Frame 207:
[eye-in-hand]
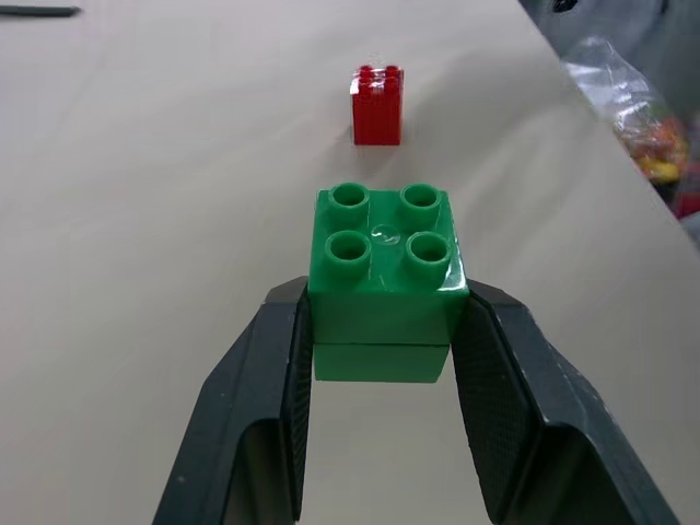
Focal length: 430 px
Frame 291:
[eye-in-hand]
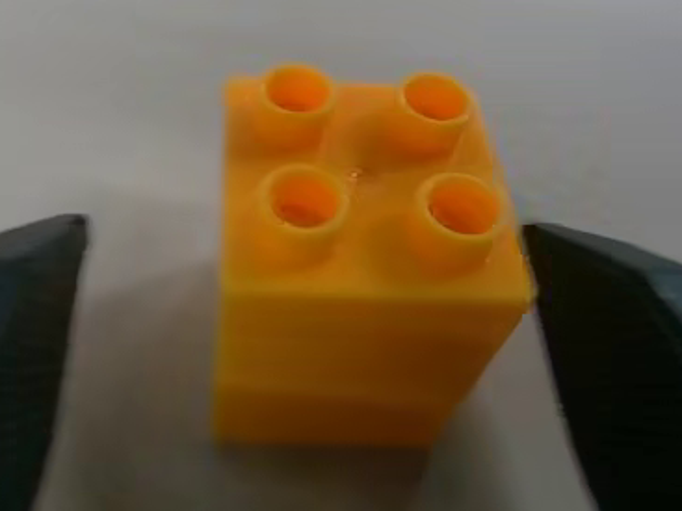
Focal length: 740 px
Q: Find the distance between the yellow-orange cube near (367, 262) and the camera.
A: Somewhere near 80 millimetres.
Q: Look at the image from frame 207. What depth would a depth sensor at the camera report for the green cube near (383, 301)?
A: Its depth is about 89 millimetres.
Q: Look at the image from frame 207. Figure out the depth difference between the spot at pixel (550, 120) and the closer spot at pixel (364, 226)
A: Around 198 millimetres deeper.
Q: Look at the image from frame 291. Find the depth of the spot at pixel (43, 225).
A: The spot at pixel (43, 225) sits about 89 millimetres away.
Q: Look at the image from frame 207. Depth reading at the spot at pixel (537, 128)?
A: Depth: 292 millimetres.
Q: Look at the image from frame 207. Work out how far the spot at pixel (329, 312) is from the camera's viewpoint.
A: Roughly 92 millimetres.
